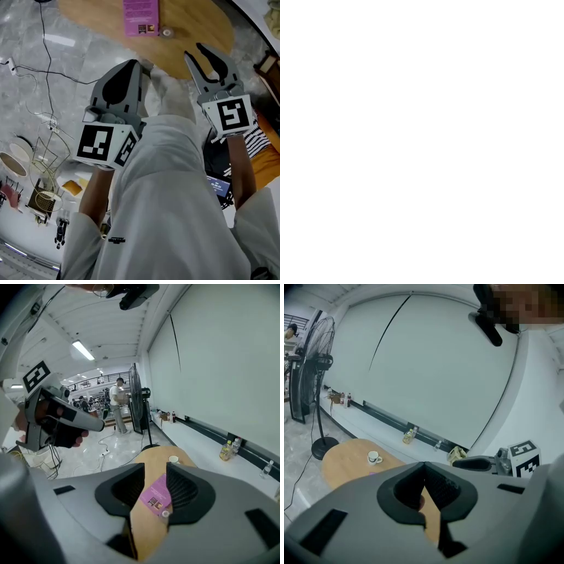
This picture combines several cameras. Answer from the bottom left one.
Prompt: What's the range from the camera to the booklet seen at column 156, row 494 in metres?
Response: The depth is 0.40 meters.

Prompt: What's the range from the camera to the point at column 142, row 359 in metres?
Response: The depth is 2.56 meters.

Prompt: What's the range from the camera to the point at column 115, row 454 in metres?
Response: The depth is 1.71 meters.

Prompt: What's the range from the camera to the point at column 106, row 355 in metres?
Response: The depth is 2.76 meters.

